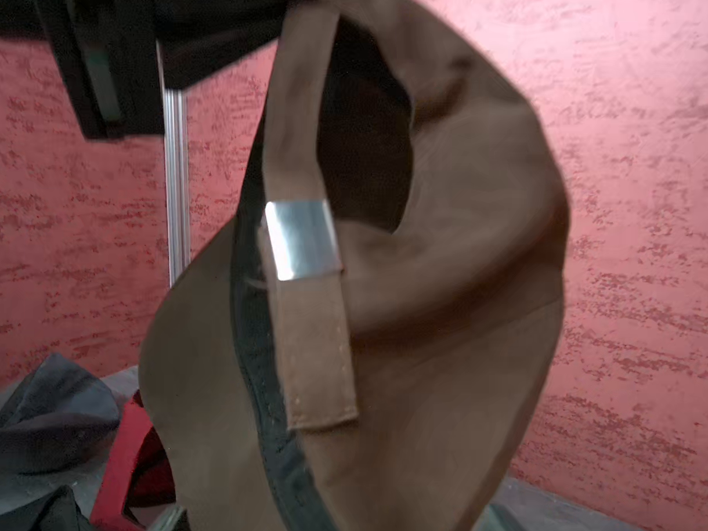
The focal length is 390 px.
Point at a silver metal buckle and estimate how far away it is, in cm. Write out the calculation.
Location: (300, 221)
Edge pixels: (295, 201), (310, 276)
Size in pixels = sqrt((310 - 295)**2 + (276 - 201)**2) = 76 px
True size ~ 2.2 cm
Distance from the camera = focal length * true size / size in pixels = 390 * 2.2 / 76 = 11.3 cm
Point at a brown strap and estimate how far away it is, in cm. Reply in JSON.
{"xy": [307, 301], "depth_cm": 11.1}
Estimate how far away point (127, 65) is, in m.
0.12
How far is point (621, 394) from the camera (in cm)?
48.0
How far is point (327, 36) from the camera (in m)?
0.13
